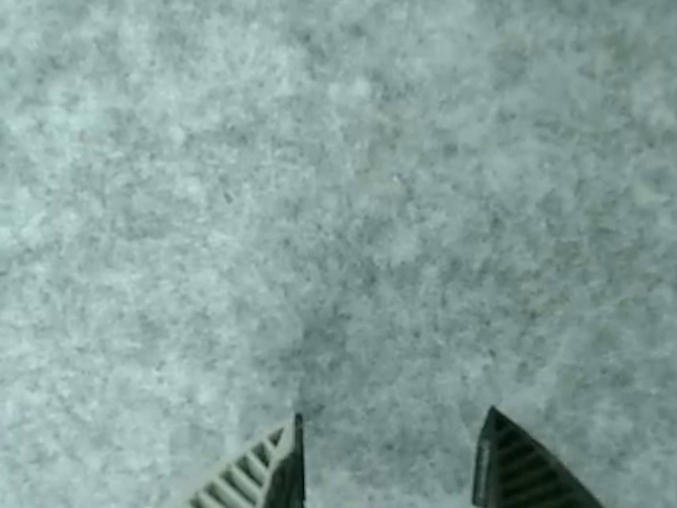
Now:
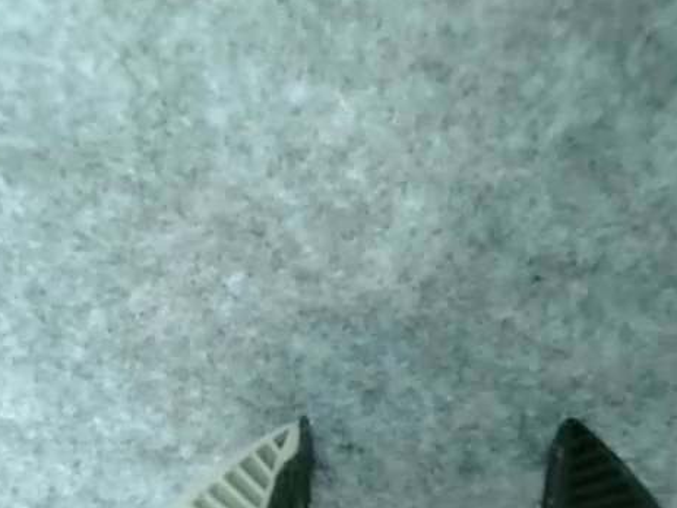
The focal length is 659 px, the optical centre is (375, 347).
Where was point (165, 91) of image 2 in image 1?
out of view
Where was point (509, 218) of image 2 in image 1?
out of view
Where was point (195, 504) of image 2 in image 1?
moved
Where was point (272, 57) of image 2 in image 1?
out of view
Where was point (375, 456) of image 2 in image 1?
out of view
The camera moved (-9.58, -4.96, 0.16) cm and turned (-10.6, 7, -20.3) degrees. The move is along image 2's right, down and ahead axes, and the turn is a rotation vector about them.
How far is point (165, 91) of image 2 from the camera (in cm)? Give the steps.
Same point in image 1: out of view, so can't triangulate
Estimated depth ≈ 9.5 cm
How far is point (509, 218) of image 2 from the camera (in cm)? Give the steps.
Same point in image 1: out of view, so can't triangulate
Estimated depth ≈ 10.3 cm
